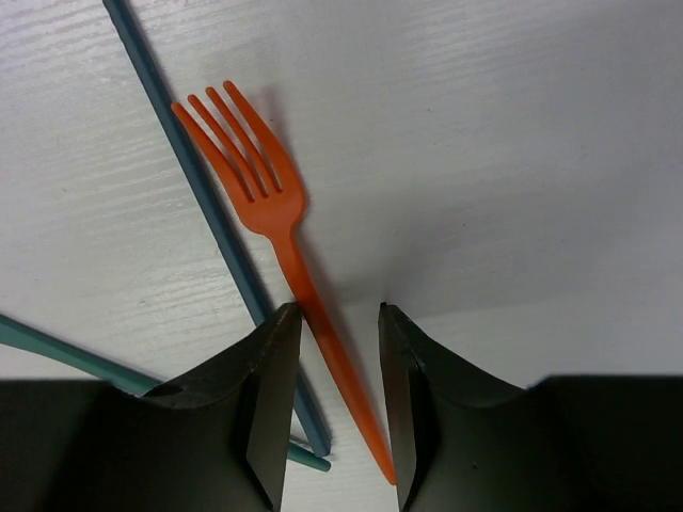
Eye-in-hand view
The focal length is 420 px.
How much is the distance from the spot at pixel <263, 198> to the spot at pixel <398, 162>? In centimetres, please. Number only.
4.3
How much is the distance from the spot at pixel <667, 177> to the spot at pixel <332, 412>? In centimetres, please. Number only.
14.1
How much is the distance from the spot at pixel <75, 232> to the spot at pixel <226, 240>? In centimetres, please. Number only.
5.2
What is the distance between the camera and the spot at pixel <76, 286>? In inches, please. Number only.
5.9
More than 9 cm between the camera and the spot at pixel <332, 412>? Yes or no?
Yes
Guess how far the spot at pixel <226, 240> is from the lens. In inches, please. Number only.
5.4
